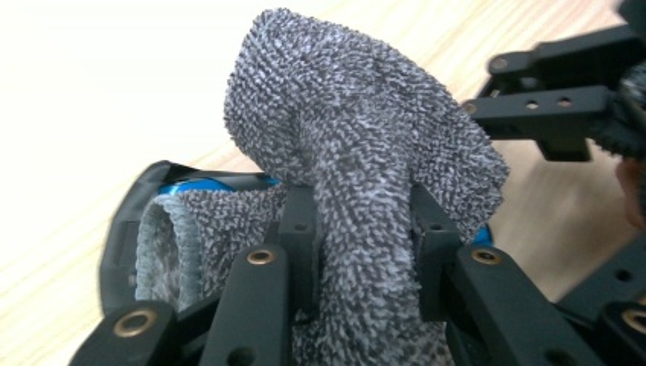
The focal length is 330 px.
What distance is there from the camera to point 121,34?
230mm

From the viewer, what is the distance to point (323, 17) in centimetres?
24.6

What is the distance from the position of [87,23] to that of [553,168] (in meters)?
0.318

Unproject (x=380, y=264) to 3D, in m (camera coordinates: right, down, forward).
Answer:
(0.012, 0.017, 0.068)

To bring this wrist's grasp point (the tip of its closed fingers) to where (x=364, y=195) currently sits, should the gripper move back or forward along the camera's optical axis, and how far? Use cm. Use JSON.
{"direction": "back", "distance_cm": 3.9}

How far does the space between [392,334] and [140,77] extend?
0.217 m

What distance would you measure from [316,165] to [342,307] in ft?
0.118

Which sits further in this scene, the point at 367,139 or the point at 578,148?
the point at 578,148

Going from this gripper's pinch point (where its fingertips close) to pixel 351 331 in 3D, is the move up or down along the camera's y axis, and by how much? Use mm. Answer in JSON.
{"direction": "down", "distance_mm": 22}

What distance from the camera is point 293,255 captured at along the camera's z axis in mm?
74

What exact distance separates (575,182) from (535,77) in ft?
0.257

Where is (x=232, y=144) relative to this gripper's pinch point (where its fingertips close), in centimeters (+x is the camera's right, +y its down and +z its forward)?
(-6.0, -2.9, 6.9)

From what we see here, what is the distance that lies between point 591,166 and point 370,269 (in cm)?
17.9

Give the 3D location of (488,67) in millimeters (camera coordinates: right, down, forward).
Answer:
(70, -49, 139)

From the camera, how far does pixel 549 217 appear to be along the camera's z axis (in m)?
0.163

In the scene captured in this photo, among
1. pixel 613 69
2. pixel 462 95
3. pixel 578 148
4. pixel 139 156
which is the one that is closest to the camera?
pixel 613 69

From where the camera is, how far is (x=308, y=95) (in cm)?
8.8

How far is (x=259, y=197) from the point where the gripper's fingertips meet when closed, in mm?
31

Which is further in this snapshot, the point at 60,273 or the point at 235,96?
the point at 60,273

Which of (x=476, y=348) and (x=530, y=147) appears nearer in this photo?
(x=476, y=348)

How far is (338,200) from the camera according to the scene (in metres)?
0.077

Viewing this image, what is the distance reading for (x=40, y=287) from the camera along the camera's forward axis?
14.2 centimetres

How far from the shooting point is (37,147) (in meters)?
0.180

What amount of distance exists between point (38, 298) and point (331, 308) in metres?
0.142

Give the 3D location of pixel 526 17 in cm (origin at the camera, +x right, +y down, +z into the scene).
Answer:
(15.5, -12.7, 25.1)

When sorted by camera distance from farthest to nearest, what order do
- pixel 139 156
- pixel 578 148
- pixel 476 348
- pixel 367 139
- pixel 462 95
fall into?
1. pixel 462 95
2. pixel 139 156
3. pixel 578 148
4. pixel 367 139
5. pixel 476 348

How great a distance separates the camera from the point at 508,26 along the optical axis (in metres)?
0.244
